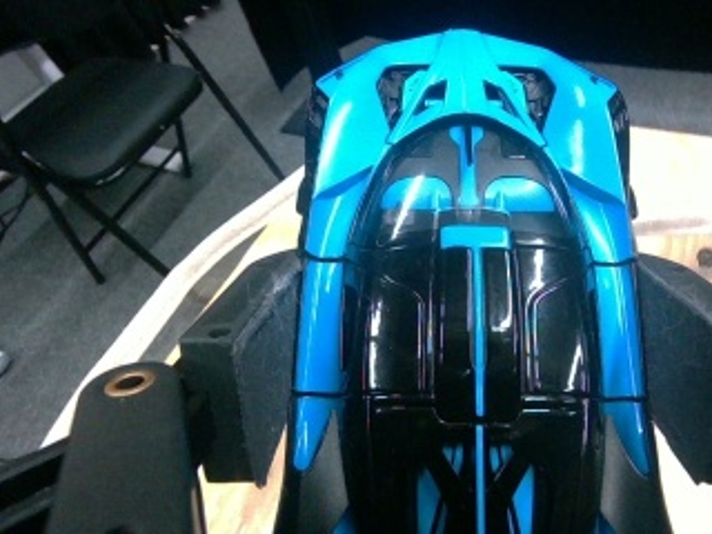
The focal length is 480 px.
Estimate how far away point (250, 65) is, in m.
1.863
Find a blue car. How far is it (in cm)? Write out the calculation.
Location: (468, 421)
Endpoints: (303, 282), (635, 282)
Size in the image = 635 - 303 = 332 px
Physical size ≈ 5.7 cm
Distance from the camera = focal length × physical size / size in the image = 480 × 5.7 / 332 = 8.2 cm
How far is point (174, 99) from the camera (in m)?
1.033
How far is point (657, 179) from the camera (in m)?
0.457
